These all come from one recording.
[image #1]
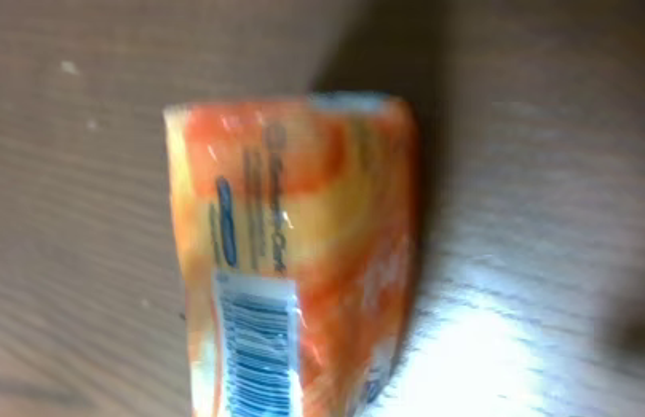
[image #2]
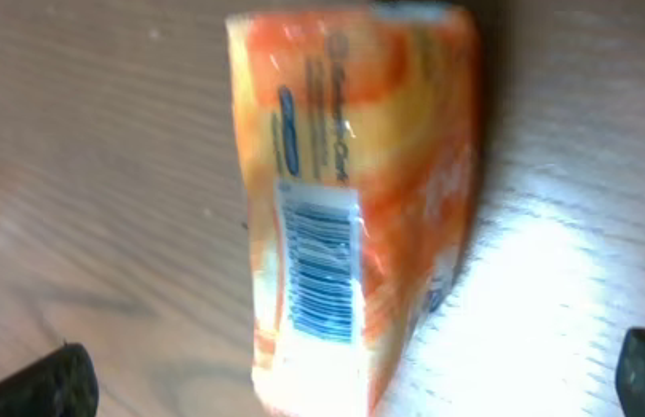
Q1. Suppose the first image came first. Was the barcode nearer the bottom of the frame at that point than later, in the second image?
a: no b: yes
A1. b

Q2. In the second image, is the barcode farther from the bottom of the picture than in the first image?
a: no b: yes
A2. b

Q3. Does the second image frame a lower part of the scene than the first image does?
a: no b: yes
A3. b

